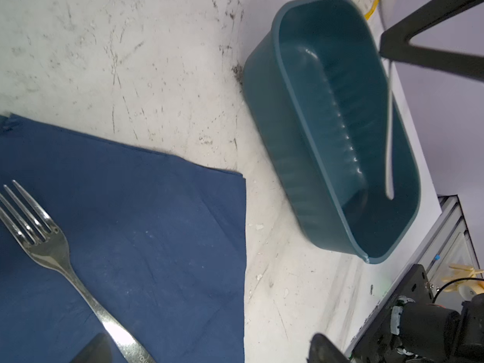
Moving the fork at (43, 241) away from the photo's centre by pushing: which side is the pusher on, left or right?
right
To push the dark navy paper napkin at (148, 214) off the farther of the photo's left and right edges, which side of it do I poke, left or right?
left
